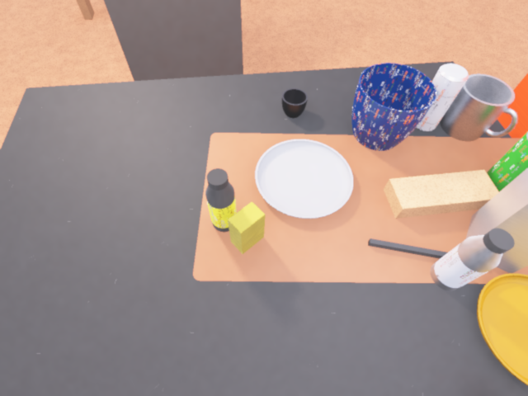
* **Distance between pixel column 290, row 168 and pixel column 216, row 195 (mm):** 208mm
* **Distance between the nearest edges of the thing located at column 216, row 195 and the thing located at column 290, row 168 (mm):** 56mm
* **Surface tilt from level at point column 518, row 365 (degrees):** 0 deg
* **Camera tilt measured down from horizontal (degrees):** 57 deg
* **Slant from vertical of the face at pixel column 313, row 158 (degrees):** 90 deg
